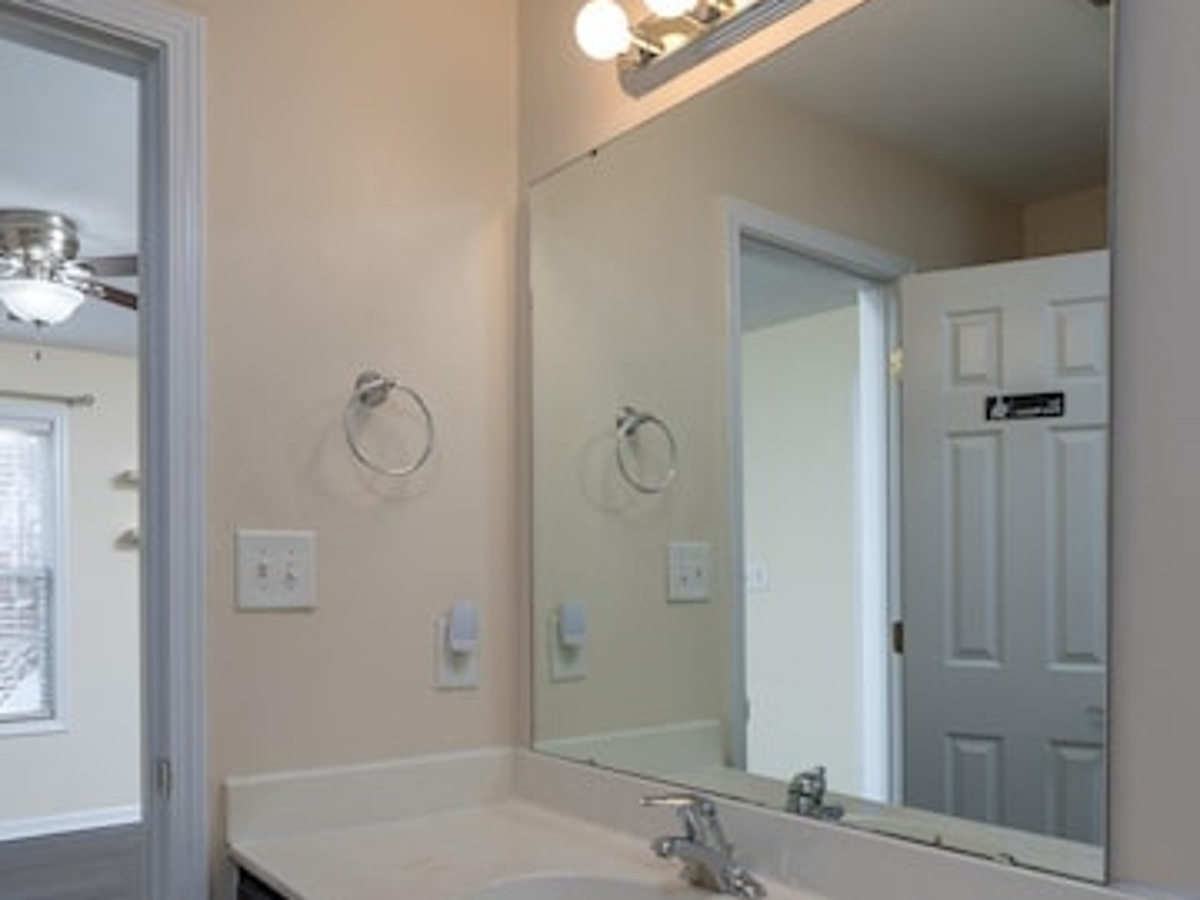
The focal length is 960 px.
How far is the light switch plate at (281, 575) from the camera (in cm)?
161.8
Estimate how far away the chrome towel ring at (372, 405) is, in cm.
171.0
